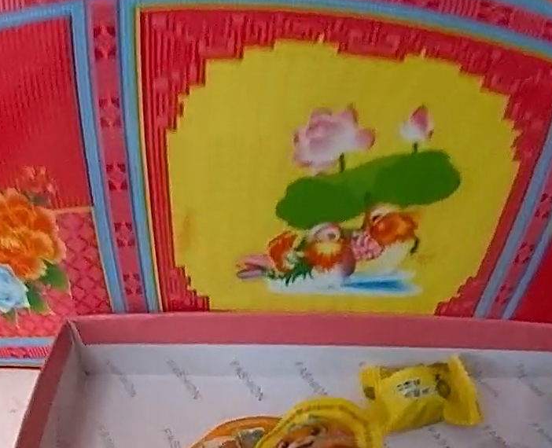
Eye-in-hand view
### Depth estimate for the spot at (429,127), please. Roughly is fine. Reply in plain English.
The camera is separated from the spot at (429,127) by 14 centimeters.

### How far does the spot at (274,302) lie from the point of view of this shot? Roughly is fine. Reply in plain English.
The distance between the lens and the spot at (274,302) is 18 centimeters.

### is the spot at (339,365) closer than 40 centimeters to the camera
Yes

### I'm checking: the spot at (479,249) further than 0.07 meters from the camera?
Yes

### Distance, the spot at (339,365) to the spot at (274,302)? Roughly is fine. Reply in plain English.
The real-world distance between the spot at (339,365) and the spot at (274,302) is approximately 4 centimeters.

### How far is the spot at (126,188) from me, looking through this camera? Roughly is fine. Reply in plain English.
The range from the camera to the spot at (126,188) is 15 centimeters.

